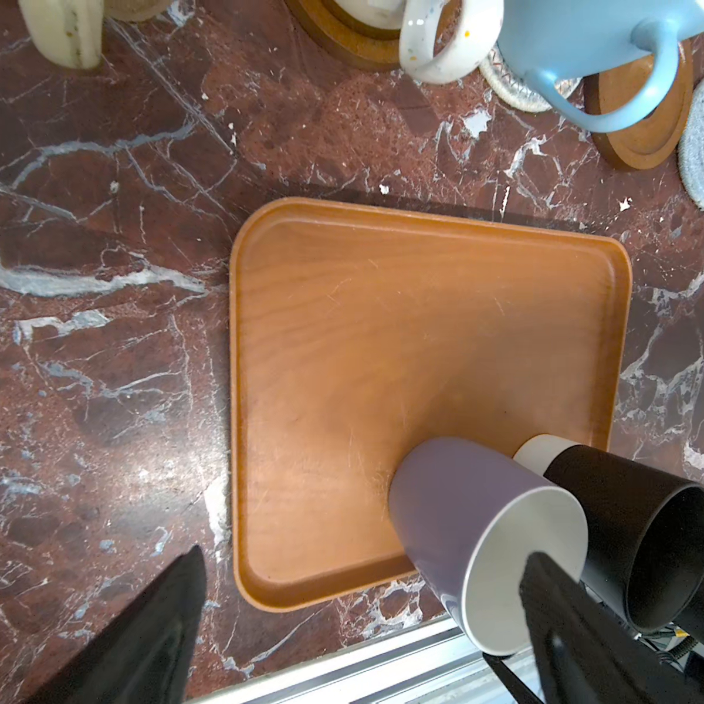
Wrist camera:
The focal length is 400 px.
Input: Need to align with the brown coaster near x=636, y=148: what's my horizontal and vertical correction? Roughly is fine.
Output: Right: 0.21 m, then up: 0.08 m
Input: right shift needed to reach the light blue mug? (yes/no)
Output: Yes
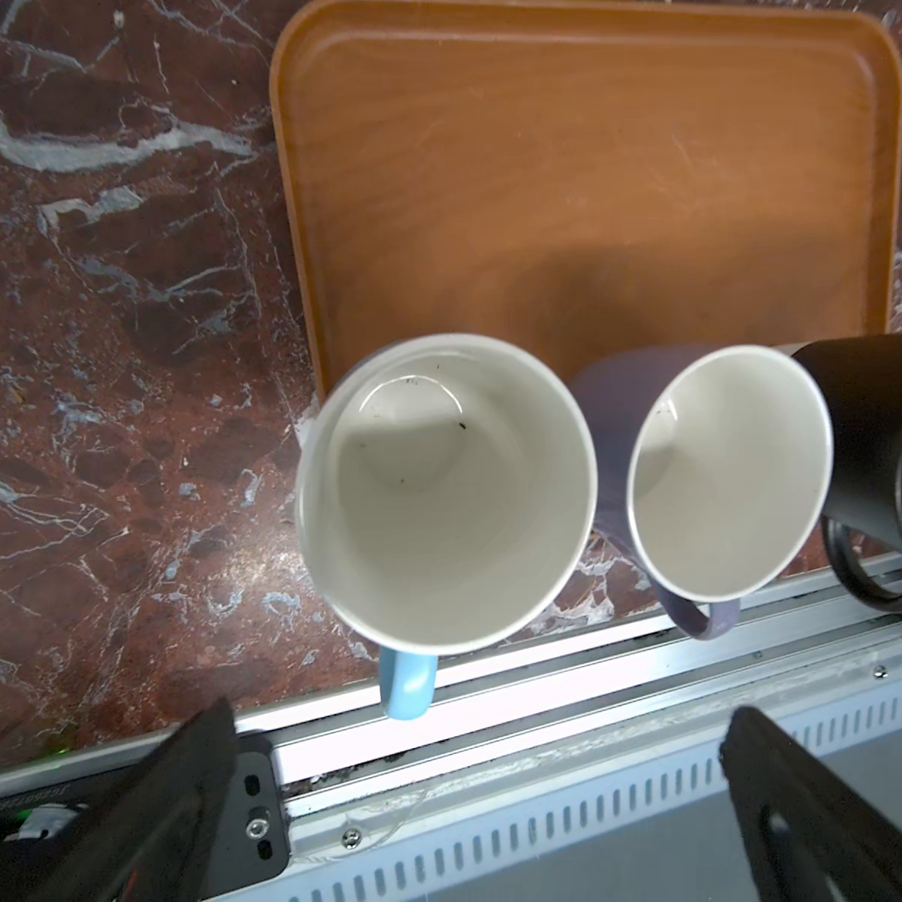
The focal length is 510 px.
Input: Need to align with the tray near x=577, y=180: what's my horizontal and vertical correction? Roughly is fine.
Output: Right: 0.05 m, then up: 0.09 m
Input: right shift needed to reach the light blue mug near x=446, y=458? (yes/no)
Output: No
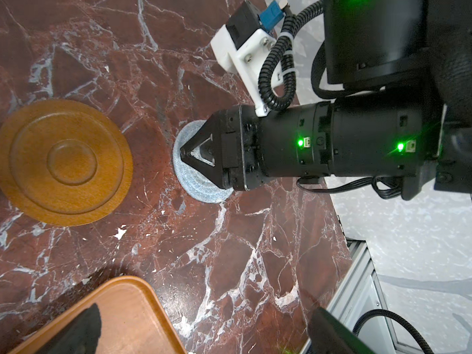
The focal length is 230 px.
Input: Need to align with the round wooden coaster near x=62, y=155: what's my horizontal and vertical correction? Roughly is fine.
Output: Left: 0.13 m, then up: 0.02 m
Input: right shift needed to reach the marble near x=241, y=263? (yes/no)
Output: Yes
